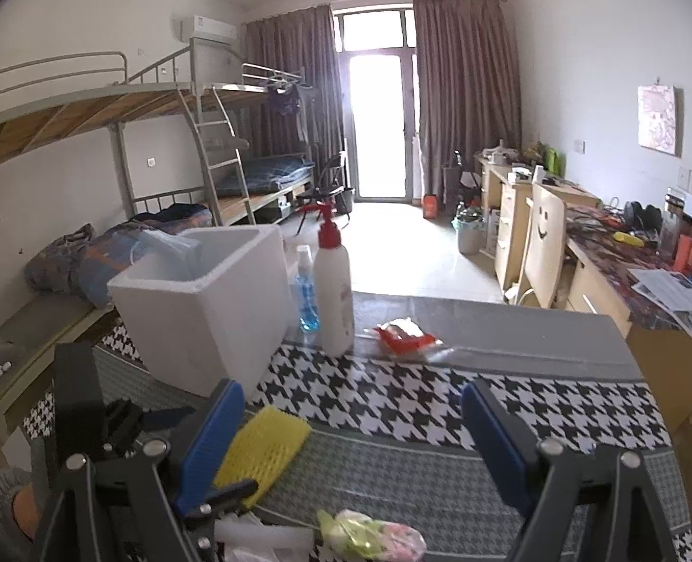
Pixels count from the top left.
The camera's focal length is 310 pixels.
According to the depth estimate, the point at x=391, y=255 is two hundred forty-eight centimetres from the camera.
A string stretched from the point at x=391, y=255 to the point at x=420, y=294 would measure sixty-one centimetres.
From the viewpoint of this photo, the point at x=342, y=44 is three hundred five centimetres away.
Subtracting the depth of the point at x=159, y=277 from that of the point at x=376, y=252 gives two hundred nineteen centimetres.
